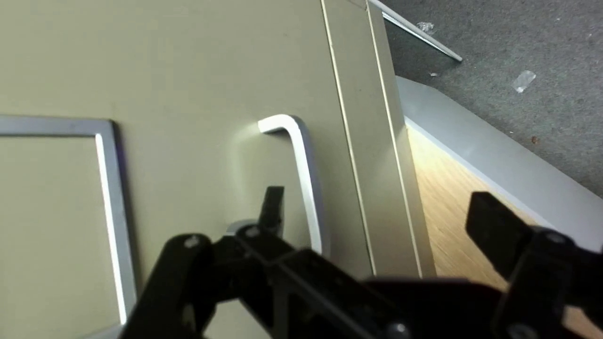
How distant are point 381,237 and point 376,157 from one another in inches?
2.95

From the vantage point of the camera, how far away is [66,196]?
13.0 cm

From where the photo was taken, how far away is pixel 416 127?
0.40 m

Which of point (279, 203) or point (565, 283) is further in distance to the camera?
point (279, 203)

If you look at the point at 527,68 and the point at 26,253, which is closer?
the point at 26,253

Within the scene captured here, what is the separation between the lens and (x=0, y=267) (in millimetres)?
112

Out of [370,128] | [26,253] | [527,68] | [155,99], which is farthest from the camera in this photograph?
[527,68]

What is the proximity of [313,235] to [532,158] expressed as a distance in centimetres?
95.7

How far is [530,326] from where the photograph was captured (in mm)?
70

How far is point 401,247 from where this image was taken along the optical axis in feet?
1.09

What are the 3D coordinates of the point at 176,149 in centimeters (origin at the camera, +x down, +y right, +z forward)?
(-1.0, -6.3, 17.0)

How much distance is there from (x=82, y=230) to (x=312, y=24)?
228 millimetres

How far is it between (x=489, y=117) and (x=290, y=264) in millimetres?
1247

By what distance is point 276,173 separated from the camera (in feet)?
0.72

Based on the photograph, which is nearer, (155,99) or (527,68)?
(155,99)

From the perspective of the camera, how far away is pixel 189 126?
178 mm

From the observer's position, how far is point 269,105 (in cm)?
22.6

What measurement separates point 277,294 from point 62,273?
3.28 inches

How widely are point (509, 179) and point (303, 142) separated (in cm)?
35.8

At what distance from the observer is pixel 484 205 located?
143 millimetres

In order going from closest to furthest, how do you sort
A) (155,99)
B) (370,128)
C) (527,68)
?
(155,99) → (370,128) → (527,68)

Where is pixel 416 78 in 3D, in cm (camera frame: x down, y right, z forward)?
(-34.7, 42.5, 130.9)

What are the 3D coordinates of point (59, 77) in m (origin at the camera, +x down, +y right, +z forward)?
(-0.037, -0.097, 0.137)
